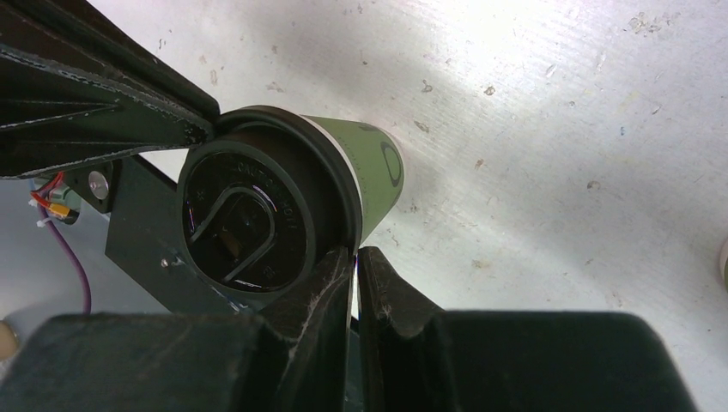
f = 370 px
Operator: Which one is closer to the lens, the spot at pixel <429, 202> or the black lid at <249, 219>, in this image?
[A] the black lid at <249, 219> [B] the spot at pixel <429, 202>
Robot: A
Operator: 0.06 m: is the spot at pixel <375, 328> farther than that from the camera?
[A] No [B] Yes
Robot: B
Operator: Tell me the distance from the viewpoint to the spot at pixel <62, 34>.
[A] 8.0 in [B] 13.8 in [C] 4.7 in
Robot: C
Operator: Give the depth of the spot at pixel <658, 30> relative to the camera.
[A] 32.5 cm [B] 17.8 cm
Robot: B
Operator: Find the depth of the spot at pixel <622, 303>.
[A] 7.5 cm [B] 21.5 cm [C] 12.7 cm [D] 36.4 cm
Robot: B
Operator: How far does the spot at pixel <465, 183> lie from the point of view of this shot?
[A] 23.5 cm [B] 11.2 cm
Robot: A
